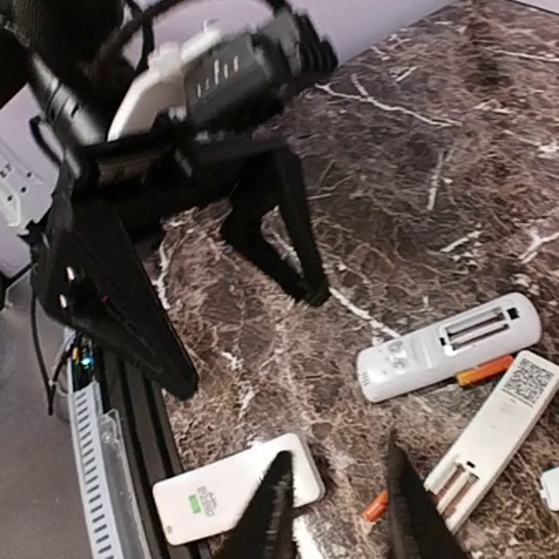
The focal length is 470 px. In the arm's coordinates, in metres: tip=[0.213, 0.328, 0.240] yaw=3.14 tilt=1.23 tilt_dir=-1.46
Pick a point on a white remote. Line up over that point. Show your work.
White remote: at (503, 325)
Spot straight below the gripper: (456, 544)
Error right in the image ≈ 0.056 m
Error up in the image ≈ 0.148 m
Image right, in the arm's axes = (cos(yaw), sin(yaw)) = (cos(3.14), sin(3.14)) = (-1.000, 0.002)
Image up, in the arm's axes = (-sin(yaw), cos(yaw)) = (-0.002, -1.000)
Move = error right × image right + error up × image up = 0.056 × (-1.000, 0.002) + 0.148 × (-0.002, -1.000) = (-0.056, -0.148) m
Target = tip + move = (0.213, 0.328) + (-0.056, -0.148) = (0.157, 0.180) m
Distance to move = √((-0.056)² + (-0.148)²) = 0.158 m
Lined up before moving (within 0.02 m)? 0.158 ≥ 0.02, so no
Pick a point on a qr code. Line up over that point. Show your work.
Qr code: at (526, 379)
Spot straight below the gripper: (456, 544)
Error right in the image ≈ 0.063 m
Error up in the image ≈ 0.102 m
Image right, in the arm's axes = (cos(yaw), sin(yaw)) = (cos(3.14), sin(3.14)) = (-1.000, 0.002)
Image up, in the arm's axes = (-sin(yaw), cos(yaw)) = (-0.002, -1.000)
Move = error right × image right + error up × image up = 0.063 × (-1.000, 0.002) + 0.102 × (-0.002, -1.000) = (-0.063, -0.102) m
Target = tip + move = (0.213, 0.328) + (-0.063, -0.102) = (0.150, 0.226) m
Distance to move = √((-0.063)² + (-0.102)²) = 0.120 m
Lined up before moving (within 0.02 m)? 0.120 ≥ 0.02, so no
